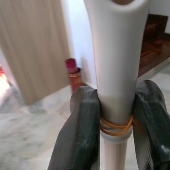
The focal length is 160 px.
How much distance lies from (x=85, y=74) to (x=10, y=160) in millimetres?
707

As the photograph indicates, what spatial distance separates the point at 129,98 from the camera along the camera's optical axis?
3.12 inches

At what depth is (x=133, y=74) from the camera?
2.77 inches

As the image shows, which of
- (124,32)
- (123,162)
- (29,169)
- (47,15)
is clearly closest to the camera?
(124,32)

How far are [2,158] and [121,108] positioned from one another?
104.7 centimetres

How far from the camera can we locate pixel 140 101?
0.252 ft

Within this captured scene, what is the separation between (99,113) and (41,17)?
1099mm

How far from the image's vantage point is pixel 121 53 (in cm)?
6.4

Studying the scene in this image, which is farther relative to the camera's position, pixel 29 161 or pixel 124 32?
pixel 29 161

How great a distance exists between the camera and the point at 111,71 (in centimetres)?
7.0

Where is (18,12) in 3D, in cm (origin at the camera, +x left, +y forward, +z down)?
(37.2, 97.3, -41.0)

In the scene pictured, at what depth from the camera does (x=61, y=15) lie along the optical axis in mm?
1117

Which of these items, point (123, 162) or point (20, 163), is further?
point (20, 163)

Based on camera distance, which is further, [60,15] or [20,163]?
[60,15]

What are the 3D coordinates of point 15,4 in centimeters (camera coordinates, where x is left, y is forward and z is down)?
(37.6, 95.2, -44.5)

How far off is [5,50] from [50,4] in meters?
0.395

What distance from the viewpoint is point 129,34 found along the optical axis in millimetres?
59

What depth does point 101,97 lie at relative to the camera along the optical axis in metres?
0.082

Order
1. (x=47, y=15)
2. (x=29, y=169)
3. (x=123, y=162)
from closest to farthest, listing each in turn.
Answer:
(x=123, y=162), (x=29, y=169), (x=47, y=15)

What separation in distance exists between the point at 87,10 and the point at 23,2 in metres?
1.055

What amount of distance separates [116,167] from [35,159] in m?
0.900

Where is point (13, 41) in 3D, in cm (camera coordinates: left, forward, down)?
(41.7, 102.5, -25.9)

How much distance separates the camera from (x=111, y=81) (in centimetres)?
7.4
